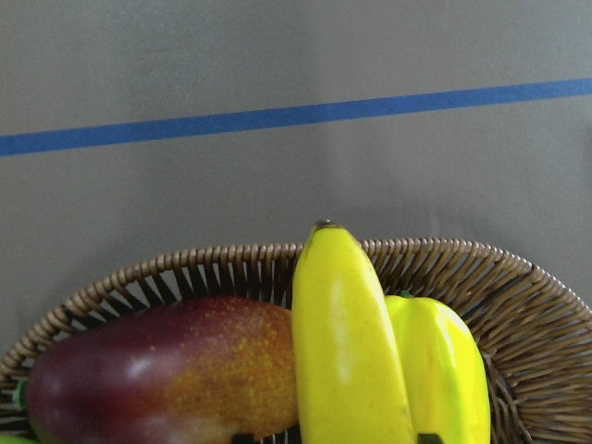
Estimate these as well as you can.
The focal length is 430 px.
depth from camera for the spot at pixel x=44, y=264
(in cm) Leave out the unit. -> 21.1
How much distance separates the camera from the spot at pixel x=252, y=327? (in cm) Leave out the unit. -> 16.3
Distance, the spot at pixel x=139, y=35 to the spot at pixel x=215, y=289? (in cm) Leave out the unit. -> 14.0
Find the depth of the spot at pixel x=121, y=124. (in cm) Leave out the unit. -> 22.1
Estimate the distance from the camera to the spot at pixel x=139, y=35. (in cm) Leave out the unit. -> 22.5
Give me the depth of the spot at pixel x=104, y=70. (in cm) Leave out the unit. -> 22.1
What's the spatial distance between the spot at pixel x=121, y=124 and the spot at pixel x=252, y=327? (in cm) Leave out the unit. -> 13.1
